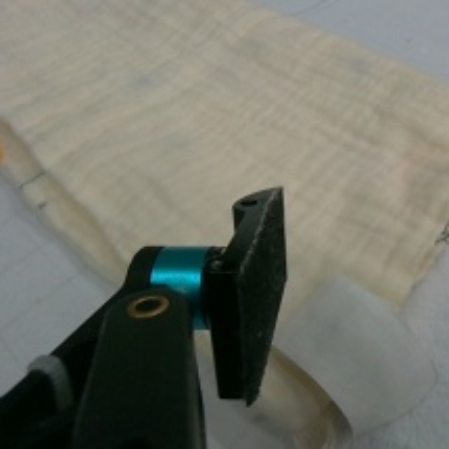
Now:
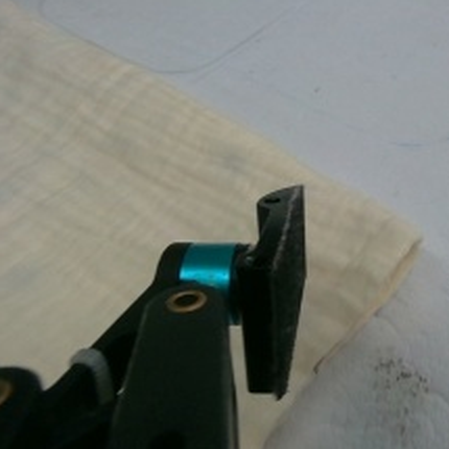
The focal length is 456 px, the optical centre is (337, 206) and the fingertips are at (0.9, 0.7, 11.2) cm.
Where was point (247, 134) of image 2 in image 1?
[369, 51]
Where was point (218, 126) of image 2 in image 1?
[342, 42]
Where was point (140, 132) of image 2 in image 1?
[272, 38]
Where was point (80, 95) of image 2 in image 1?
[214, 3]
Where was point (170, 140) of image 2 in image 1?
[300, 46]
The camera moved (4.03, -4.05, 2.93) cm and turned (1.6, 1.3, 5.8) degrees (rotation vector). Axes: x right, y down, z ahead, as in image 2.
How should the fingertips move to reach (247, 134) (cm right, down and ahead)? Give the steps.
Same point in image 1: (369, 51)
Lens distortion: small
Without the rotation = (369, 51) rotated by (-1.6, -1.3, -5.8) degrees = (343, 63)
Parallax in x = 343 − 247 = 96 px
Pixels from centre = 343 − 337 = 6 px
Depth = (focal length × move right − pixels from centre × move ahead) / parallax = (456 × 4.03 − 6 × 2.93) / 96 = (1837.68 − 17.58) / 96 = 1820.1 / 96 = 19.0 cm
Right of the camera = (x − centre x) × depth / focal length = (247 − 337) × 19.0 / 456 = -3.8 cm
Down from the camera = (y − centre y) × depth / focal length = (134 − 206) × 19.0 / 456 = -3.0 cm
From the fingertips = (right, down, depth) − fingertips = (-3.8, -3.0, 19.0) − (0.9, 0.7, 11.2) = (-4.7, -3.7, 7.8) cm
Would the fingertips close on that exact spot? no
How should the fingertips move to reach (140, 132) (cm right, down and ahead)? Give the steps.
Same point in image 1: (272, 38)
Lens distortion: small
Without the rotation = (272, 38) rotated by (-1.6, -1.3, -5.8) degrees = (246, 60)
Parallax in x = 246 − 140 = 106 px
Pixels from centre = 246 − 337 = -91 px
Depth = (focal length × move right − pixels from centre × move ahead) / parallax = (456 × 4.03 − (-91) × 2.93) / 106 = (1837.68 − (-266.63)) / 106 = 2104.31 / 106 = 19.9 cm
Right of the camera = (x − centre x) × depth / focal length = (140 − 337) × 19.9 / 456 = -8.6 cm
Down from the camera = (y − centre y) × depth / focal length = (132 − 206) × 19.9 / 456 = -3.2 cm
From the fingertips = (right, down, depth) − fingertips = (-8.6, -3.2, 19.9) − (0.9, 0.7, 11.2) = (-9.5, -3.9, 8.7) cm
Would the fingertips close on that exact spot? no
